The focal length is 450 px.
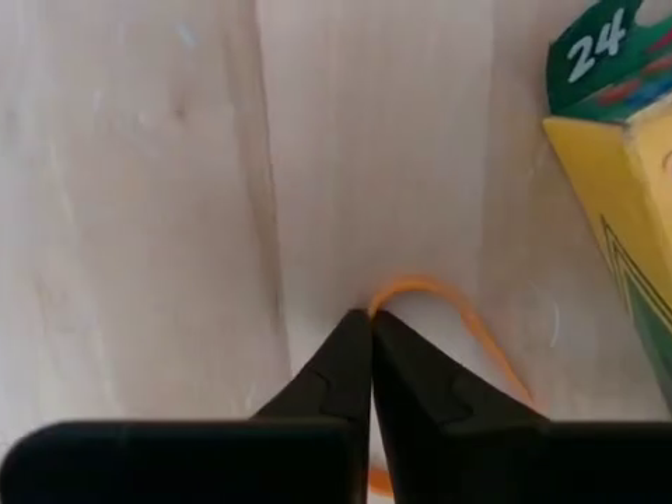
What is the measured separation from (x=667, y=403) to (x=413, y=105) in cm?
9.5

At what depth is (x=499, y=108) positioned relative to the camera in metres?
0.094

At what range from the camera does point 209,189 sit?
10.0 centimetres

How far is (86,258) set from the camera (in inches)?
4.12

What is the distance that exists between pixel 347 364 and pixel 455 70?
0.062m

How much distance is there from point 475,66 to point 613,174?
0.111 feet

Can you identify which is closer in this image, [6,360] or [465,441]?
[465,441]

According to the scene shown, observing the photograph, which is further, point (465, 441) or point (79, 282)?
point (79, 282)

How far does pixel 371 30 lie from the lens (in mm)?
89

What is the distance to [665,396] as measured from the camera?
109 mm

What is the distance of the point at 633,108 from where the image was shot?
0.072 meters

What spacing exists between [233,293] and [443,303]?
5.0 cm

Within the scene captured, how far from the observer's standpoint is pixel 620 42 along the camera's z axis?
87 millimetres

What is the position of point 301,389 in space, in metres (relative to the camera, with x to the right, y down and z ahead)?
(-0.005, 0.020, 0.067)

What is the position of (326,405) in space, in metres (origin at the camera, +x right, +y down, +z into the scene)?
(-0.001, 0.021, 0.063)

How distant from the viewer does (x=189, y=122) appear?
9.5 centimetres

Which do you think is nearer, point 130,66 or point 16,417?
point 130,66

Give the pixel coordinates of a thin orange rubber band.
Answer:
[450, 296]
